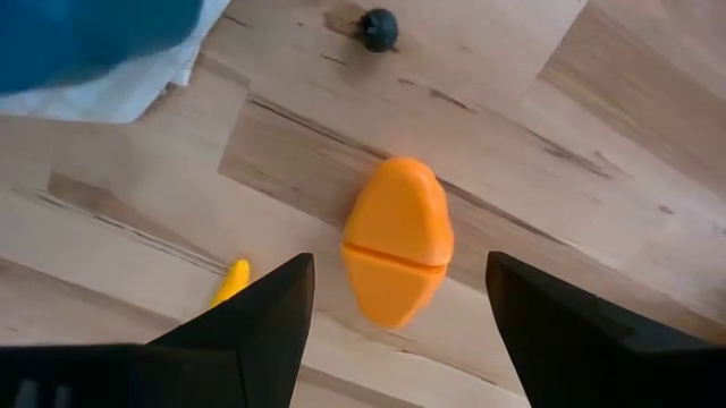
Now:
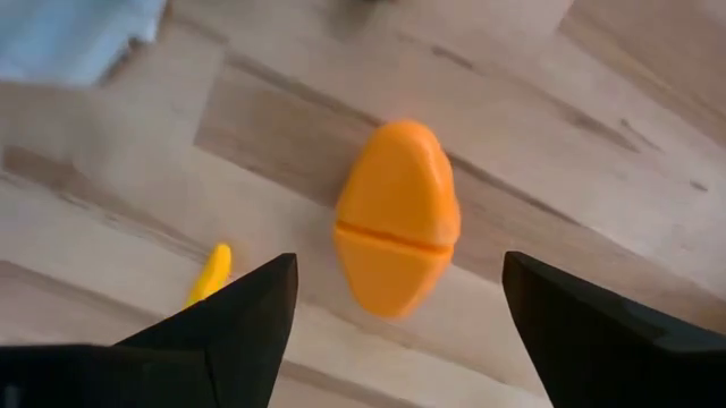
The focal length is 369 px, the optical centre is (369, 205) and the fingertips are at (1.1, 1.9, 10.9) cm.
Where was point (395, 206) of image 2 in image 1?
[396, 230]
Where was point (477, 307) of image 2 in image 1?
[466, 318]
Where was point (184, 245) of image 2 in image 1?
[205, 259]
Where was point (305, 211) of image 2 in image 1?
[315, 230]
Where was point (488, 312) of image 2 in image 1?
[476, 321]
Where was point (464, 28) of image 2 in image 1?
[457, 74]
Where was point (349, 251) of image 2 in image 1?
[356, 267]
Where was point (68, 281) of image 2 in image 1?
[96, 290]
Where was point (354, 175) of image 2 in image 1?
[361, 203]
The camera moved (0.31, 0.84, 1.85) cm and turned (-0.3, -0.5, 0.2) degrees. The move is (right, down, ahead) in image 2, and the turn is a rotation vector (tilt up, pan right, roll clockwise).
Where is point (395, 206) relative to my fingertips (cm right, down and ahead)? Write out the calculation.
Match in image 1: (396, 230)
Lens distortion: small
Without the rotation = (396, 230) rotated by (0.3, 0.5, -0.2) degrees = (399, 228)
Shift in y = 228 - 206 = 22 px
Pixels from centre = 228 - 205 = 23 px
Depth = (focal length · move down - pixels from centre · move ahead) / shift = (369 · 0.84 - 23 · 1.85) / 22 = (309.96 - 42.55) / 22 = 267.41 / 22 = 12.2 cm
Right of the camera = (x - centre x) · depth / focal length = (395 - 369) · 12.2 / 369 = 0.9 cm
Down from the camera = (y - centre y) · depth / focal length = (206 - 205) · 12.2 / 369 = 0.0 cm
Offset = (right, down, depth) - fingertips = (0.9, 0.0, 12.2) - (1.1, 1.9, 10.9) = (-0.2, -1.9, 1.3) cm
Between the fingers? no
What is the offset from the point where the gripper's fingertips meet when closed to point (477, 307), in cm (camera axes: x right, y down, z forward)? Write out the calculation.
Match in image 1: (466, 318)
Lens distortion: small
Without the rotation = (466, 318) rotated by (0.3, 0.5, -0.2) degrees = (470, 316)
Shift in y = 316 - 307 = 9 px, too small to triangulate
Estimated depth ≈ 17.6 cm
Right of the camera = (x - centre x) · depth / focal length = (477 - 369) · 17.6 / 369 = 5.2 cm
Down from the camera = (y - centre y) · depth / focal length = (307 - 205) · 17.6 / 369 = 4.9 cm
Offset = (right, down, depth) - fingertips = (5.2, 4.9, 17.6) - (1.1, 1.9, 10.9) = (4.1, 3.0, 6.7) cm
Between the fingers? no
